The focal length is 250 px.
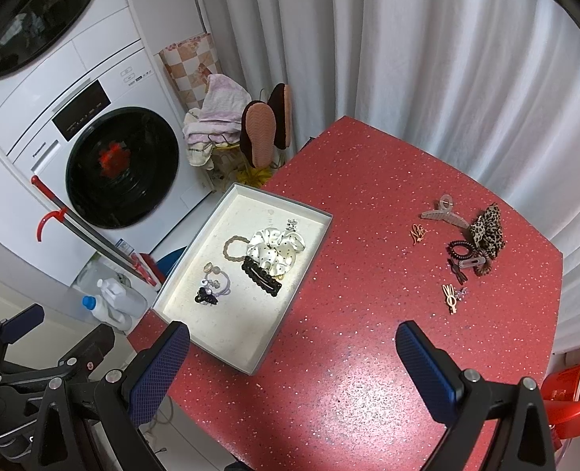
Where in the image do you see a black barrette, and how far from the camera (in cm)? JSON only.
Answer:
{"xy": [261, 279], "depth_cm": 39.1}

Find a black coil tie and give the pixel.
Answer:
(461,250)

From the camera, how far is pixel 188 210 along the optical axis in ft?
3.873

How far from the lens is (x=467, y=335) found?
0.314 meters

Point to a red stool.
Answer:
(572, 411)

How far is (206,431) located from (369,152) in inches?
26.04

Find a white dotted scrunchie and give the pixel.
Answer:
(276,245)

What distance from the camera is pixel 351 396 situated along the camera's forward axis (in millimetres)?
296

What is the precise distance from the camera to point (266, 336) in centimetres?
35.6

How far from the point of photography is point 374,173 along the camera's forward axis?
0.509 meters

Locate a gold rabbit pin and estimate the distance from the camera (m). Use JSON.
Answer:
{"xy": [450, 296], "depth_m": 0.349}

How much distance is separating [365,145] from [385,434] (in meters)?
0.602

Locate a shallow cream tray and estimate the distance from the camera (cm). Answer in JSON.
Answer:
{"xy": [206, 312], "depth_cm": 38.2}

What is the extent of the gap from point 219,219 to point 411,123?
618 mm

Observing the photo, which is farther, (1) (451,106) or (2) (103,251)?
(2) (103,251)

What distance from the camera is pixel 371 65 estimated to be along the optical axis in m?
0.495

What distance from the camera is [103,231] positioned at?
0.806 meters

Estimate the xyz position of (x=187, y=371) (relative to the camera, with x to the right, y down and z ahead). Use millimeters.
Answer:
(-170, 222, 334)

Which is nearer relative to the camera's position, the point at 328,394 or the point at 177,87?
the point at 328,394

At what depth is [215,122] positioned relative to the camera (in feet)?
2.373

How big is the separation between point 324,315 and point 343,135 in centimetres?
44.8

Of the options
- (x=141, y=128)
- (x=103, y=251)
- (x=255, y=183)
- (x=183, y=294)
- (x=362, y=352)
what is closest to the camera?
(x=362, y=352)

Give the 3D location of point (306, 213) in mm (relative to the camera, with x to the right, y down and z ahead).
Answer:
(30, -41, 448)
